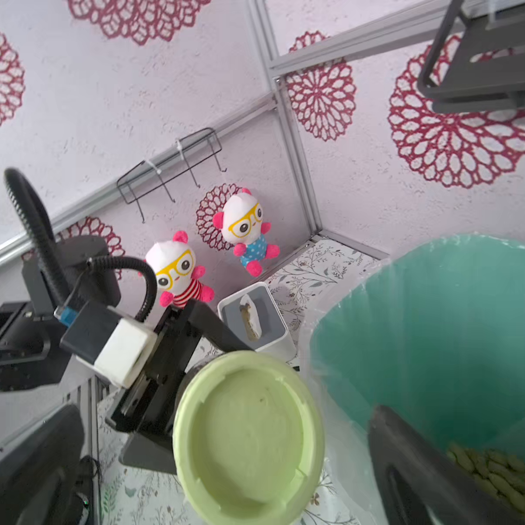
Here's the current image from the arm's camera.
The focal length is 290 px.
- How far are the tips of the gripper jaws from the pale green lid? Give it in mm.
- Distance from the fingertips to the pale green lid: 60 mm.
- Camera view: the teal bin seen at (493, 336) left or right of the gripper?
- Horizontally, the teal bin is offset from the gripper to the right.
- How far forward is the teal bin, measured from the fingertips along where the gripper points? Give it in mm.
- Measured along the approach axis, the fingertips are short of the teal bin by 165 mm.
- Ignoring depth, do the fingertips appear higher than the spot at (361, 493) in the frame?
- Yes.
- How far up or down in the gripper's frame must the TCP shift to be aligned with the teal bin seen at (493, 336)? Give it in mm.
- The up/down offset of the teal bin seen at (493, 336) from the tool axis, in the gripper frame, is 106 mm down.
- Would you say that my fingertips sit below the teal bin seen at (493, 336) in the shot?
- Yes.
